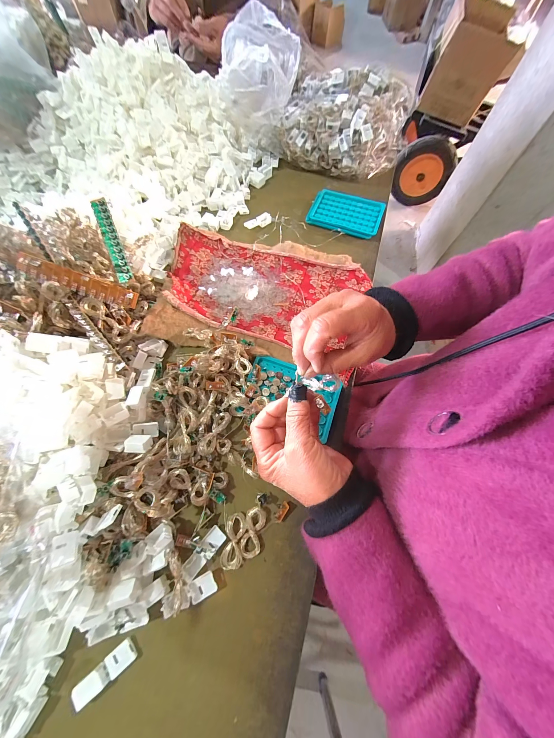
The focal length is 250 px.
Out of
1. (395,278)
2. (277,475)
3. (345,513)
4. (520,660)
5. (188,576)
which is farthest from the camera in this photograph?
(395,278)

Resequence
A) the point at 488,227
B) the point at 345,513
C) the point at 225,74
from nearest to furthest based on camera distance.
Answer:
the point at 345,513, the point at 225,74, the point at 488,227

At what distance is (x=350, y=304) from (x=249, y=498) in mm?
252

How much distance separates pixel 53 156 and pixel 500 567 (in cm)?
84.9

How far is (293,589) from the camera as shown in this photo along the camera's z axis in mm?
275

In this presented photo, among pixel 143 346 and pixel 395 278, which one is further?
pixel 395 278

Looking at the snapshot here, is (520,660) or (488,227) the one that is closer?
(520,660)

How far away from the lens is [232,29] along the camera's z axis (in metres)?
0.468

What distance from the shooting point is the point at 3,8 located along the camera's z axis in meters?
0.450

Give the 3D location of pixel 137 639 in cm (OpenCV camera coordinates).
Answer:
(-14.1, 27.3, 25.6)

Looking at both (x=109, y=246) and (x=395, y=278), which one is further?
(x=395, y=278)

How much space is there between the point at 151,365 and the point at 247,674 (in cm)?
35.9

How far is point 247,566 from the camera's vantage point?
282 millimetres

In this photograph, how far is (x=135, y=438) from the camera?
0.288m

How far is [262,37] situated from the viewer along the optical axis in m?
0.492

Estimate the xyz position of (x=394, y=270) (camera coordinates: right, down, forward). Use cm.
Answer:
(62.4, -52.5, 135.4)

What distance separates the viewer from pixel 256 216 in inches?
19.59

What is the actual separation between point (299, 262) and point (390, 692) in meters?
0.497

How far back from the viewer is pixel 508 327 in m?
0.231

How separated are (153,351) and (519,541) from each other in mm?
410

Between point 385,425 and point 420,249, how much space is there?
4.592ft

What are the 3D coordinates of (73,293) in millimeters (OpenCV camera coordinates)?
(-258, -95, 321)

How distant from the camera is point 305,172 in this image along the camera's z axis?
563 mm
